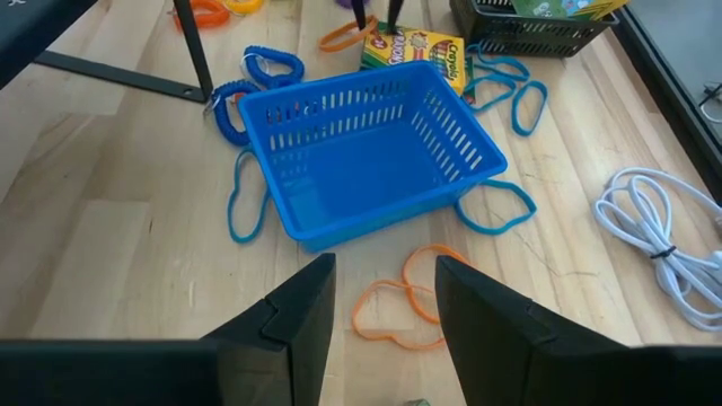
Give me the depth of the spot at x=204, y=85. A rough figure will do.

Depth: 0.29 m.

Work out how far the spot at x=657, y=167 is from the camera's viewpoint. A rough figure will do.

0.34 m from the camera.

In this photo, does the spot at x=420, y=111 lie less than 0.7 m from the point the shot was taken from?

Yep.

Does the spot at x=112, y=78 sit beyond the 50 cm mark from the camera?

Nope.

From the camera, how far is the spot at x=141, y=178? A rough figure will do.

The spot at x=141, y=178 sits about 0.27 m away.

